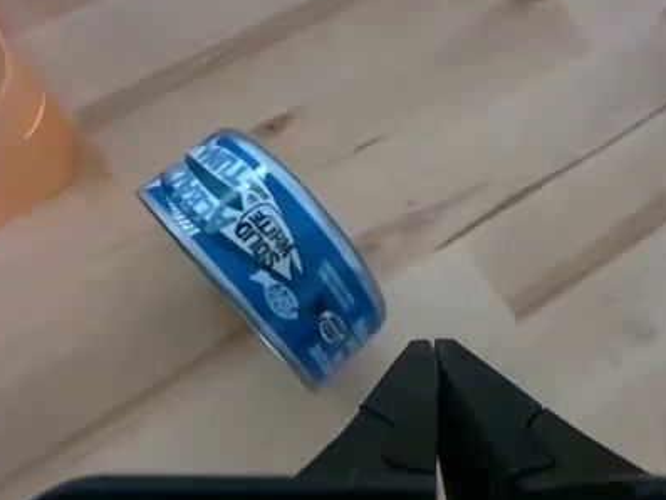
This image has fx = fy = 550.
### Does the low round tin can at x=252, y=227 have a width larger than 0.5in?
Yep.

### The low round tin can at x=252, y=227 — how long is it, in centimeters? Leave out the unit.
7.4

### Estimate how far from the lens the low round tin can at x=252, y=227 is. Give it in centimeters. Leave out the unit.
13.9

